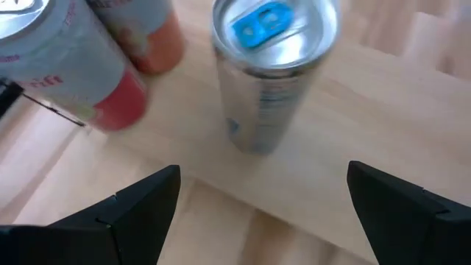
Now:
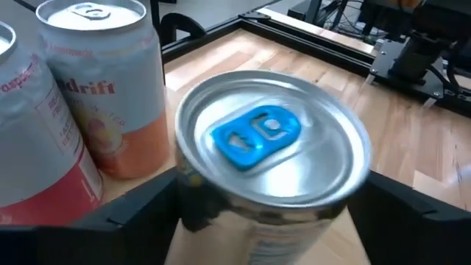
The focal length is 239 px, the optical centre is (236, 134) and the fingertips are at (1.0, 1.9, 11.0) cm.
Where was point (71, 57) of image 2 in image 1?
out of view
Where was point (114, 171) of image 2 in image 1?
[147, 68]
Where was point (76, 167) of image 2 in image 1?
[126, 70]
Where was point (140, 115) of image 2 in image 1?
[154, 16]
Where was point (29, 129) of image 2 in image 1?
[92, 47]
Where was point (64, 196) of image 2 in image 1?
[127, 92]
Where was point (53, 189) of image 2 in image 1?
[119, 88]
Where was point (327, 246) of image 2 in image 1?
[323, 91]
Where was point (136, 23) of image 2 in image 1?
out of view
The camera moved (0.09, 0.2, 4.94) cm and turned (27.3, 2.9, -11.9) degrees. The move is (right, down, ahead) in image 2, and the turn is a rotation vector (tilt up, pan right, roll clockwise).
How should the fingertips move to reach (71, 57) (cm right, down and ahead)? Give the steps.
Same point in image 1: out of view, so can't triangulate
Depth by eye ≈ 11.9 cm
Right of the camera = (x − centre x) × depth ÷ focal length = (71 − 236) × 11.9 ÷ 239 = -8.2 cm
Down from the camera = (y − centre y) × depth ÷ focal length = (57 − 134) × 11.9 ÷ 239 = -3.8 cm
Offset = (right, down, depth) − fingertips = (-8.2, -3.8, 11.9) − (1.0, 1.9, 11.0) = (-9.2, -5.7, 0.9) cm
Between the fingers? no
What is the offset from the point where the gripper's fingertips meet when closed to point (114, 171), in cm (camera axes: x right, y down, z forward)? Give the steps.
Same point in image 1: (147, 68)
Lens distortion: small
Corrected for the turn = (147, 68) rotated by (-27.3, -2.9, 11.9) degrees = (140, 165)
Disparity in x = 140 − 114 = 26 px
Pixels from centre = 140 − 236 = -96 px
Depth = (focal length × move right − pixels from centre × move ahead) ÷ disparity = (239 × 0.09 − (-96) × 4.94) ÷ 26 = (21.51 − (-474.24)) ÷ 26 = 495.75 ÷ 26 = 19.1 cm
Right of the camera ≈ -9.9 cm
Down from the camera ≈ 3.0 cm
Offset = (right, down, depth) − fingertips = (-9.9, 3.0, 19.1) − (1.0, 1.9, 11.0) = (-10.9, 1.1, 8.1) cm
Between the fingers? no
